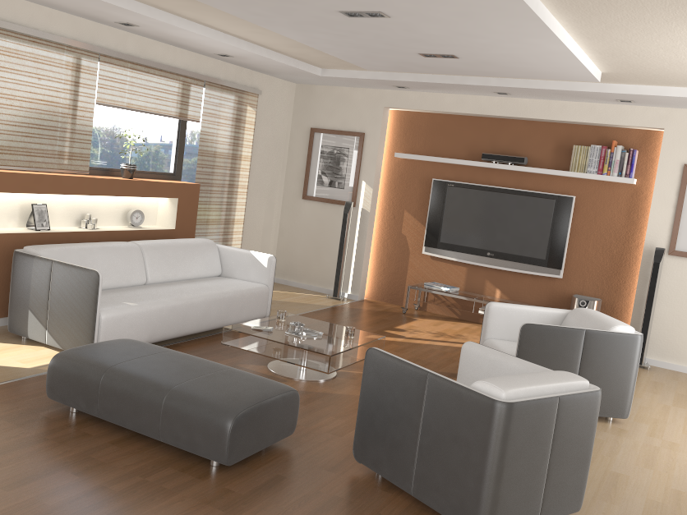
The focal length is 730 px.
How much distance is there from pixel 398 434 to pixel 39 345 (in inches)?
118

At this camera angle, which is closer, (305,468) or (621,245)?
(305,468)

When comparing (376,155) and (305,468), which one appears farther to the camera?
(376,155)

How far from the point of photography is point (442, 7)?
4120mm

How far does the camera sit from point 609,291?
25.3 feet

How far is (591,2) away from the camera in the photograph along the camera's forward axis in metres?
3.96

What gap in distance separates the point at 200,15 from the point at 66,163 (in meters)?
1.68

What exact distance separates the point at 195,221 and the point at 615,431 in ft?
14.8

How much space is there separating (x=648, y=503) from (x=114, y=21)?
17.0 feet

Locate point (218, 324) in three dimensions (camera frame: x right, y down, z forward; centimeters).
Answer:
(-107, 57, 617)

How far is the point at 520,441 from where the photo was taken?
3.18m

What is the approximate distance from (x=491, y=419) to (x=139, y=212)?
477 cm

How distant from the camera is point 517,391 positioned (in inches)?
126

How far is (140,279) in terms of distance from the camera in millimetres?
6037

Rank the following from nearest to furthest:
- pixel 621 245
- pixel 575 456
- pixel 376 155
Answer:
pixel 575 456
pixel 621 245
pixel 376 155

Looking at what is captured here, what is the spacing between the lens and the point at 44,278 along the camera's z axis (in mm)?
5089

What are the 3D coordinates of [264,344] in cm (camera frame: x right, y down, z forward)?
(-59, 65, 541)

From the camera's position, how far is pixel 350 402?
16.2 ft

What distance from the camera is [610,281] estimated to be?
25.3 ft

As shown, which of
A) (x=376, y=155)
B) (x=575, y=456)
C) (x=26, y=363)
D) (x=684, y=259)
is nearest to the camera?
(x=575, y=456)

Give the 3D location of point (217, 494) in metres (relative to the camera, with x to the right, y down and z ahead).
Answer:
(-0.58, 1.09, 3.34)

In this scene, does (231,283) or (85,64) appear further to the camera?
(231,283)

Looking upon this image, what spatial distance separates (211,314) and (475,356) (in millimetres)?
2670
